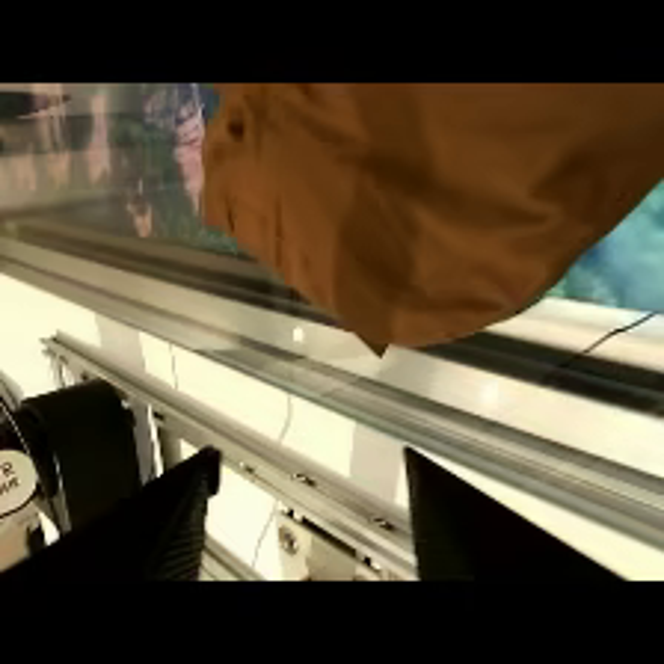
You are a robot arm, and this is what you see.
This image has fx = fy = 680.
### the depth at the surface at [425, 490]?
14.3 cm

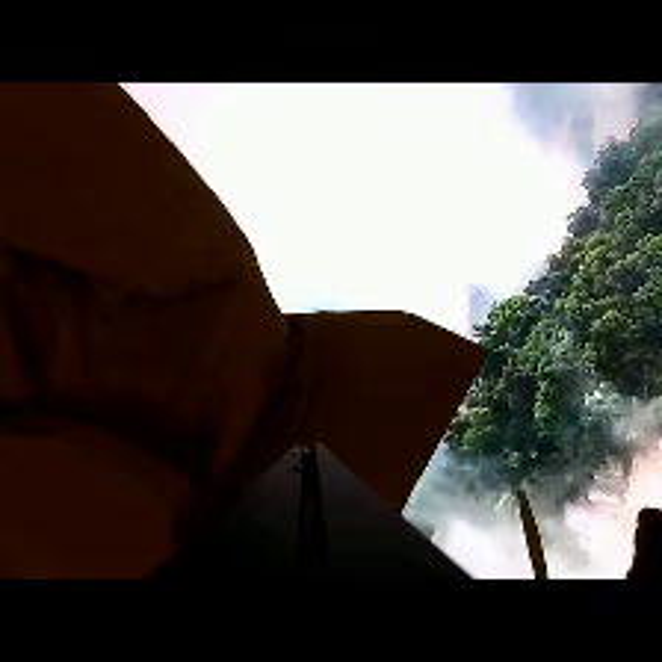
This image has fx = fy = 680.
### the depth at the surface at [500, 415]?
45.1 cm

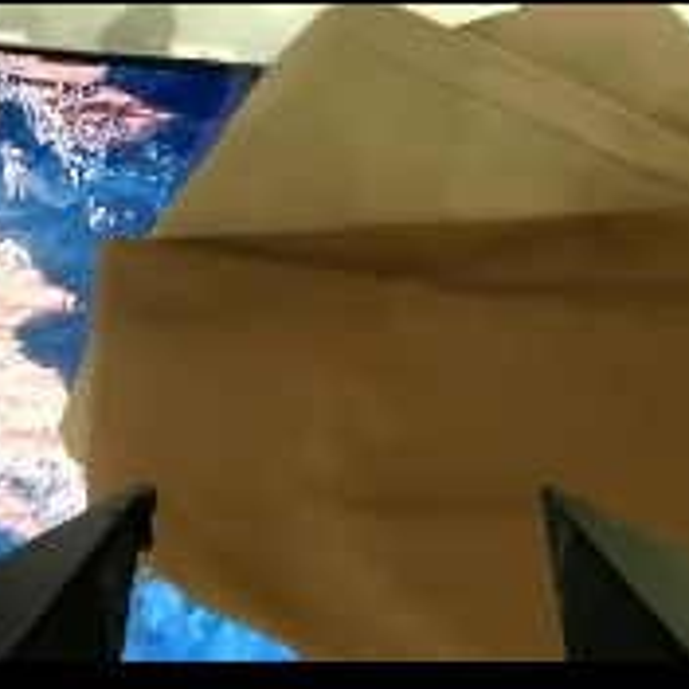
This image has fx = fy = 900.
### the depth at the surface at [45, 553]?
12.6 cm

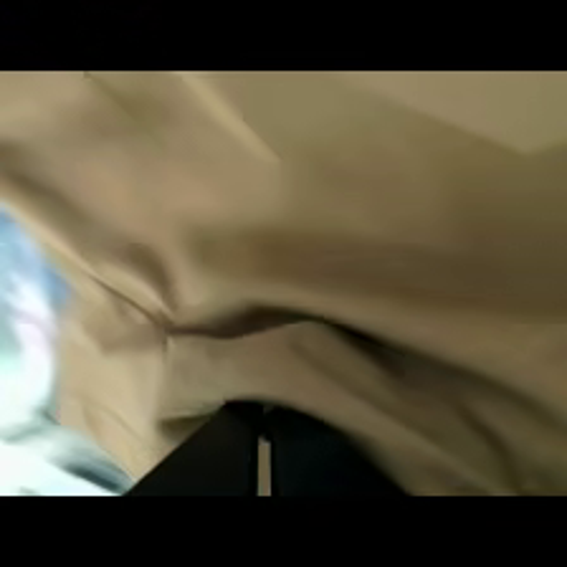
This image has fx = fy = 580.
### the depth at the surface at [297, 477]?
11.1 cm

